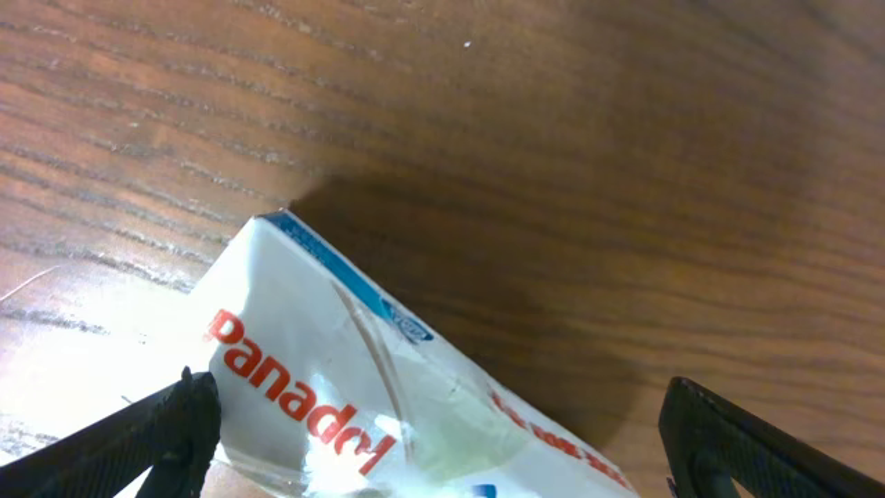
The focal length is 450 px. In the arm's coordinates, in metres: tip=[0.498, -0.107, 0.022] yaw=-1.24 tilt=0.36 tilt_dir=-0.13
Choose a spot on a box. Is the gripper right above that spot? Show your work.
Box: pixel (403, 394)
Spot straight below the gripper: (437, 411)
Error right in the image ≈ -0.007 m
Error up in the image ≈ 0.004 m
Image right, in the arm's axes = (cos(yaw), sin(yaw)) = (cos(-1.24), sin(-1.24)) = (0.325, -0.946)
Image up, in the arm's axes = (-sin(yaw), cos(yaw)) = (0.946, 0.325)
Move = error right · image right + error up · image up = -0.007 · (0.325, -0.946) + 0.004 · (0.946, 0.325) = (0.002, 0.008) m
Target = tip + move = (0.498, -0.107) + (0.002, 0.008) = (0.500, -0.099) m
Length of the move = √(0.002² + 0.008²) = 0.008 m
Lined up (within 0.02 m)? 0.008 < 0.02, so yes
